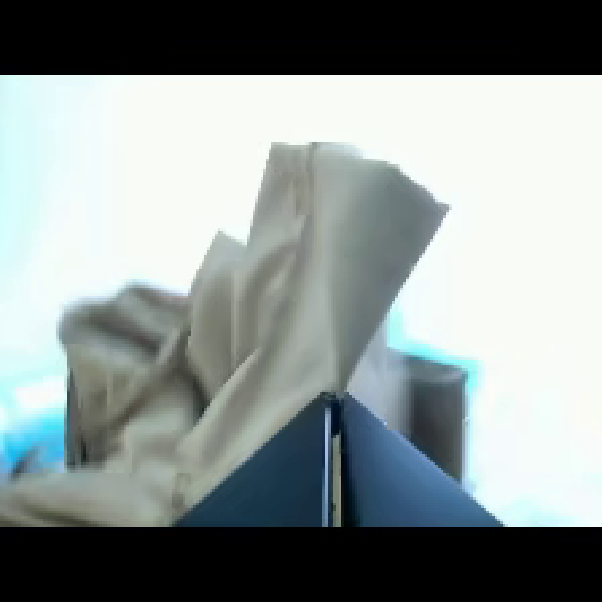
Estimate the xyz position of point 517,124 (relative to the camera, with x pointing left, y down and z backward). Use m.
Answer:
(-0.118, -0.098, -0.289)

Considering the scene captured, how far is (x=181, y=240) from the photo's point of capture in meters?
0.444

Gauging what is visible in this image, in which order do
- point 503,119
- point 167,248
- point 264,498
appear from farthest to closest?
point 167,248, point 503,119, point 264,498

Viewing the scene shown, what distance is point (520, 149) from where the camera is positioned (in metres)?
0.291

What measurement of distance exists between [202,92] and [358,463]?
1.156ft

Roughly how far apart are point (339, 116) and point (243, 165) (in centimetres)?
7.6

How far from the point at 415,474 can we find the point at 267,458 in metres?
0.029

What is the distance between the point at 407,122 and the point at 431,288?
0.291 feet

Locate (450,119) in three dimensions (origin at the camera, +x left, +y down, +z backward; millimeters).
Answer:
(-93, -107, -308)

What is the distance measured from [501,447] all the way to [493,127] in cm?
16.4

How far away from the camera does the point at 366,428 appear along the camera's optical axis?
138mm

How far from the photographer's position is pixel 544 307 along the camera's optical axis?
30.0cm

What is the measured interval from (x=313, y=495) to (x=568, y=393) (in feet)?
0.781

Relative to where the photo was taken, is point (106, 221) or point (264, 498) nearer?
point (264, 498)

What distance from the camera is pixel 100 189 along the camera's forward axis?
51.3cm

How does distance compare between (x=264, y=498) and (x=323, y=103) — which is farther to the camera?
(x=323, y=103)

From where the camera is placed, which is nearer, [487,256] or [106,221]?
[487,256]

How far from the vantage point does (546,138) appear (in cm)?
28.2

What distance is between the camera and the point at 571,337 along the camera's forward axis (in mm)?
295

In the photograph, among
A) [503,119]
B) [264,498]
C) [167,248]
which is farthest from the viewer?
[167,248]

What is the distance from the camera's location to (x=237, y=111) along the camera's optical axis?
0.396 m

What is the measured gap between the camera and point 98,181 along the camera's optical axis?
20.19 inches

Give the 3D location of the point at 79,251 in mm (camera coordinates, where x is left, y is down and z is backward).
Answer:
(166, -74, -552)
